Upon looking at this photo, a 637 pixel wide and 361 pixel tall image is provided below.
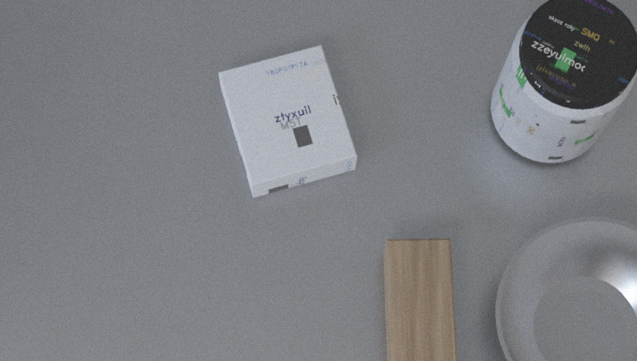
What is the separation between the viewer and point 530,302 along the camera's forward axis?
805 mm

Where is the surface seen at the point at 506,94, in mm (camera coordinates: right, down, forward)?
(118, -54, 793)

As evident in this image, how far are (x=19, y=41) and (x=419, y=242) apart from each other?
307 mm

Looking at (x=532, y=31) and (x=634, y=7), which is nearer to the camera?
(x=532, y=31)

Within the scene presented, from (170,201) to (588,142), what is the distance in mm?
274

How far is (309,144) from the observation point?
812mm

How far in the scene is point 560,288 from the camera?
31.99 inches

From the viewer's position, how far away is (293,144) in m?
0.811

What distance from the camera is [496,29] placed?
0.870 metres

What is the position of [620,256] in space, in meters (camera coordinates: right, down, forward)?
(0.192, 0.048, 0.805)

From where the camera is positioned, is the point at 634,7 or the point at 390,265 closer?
the point at 390,265

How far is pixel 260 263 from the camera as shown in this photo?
81.8cm

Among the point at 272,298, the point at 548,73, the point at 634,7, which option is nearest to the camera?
the point at 548,73

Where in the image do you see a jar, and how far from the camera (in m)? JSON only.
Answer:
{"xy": [564, 78], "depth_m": 0.741}

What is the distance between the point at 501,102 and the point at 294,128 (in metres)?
0.134

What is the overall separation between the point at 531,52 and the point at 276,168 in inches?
7.01

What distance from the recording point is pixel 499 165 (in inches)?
33.11

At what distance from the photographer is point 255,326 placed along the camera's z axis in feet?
2.643
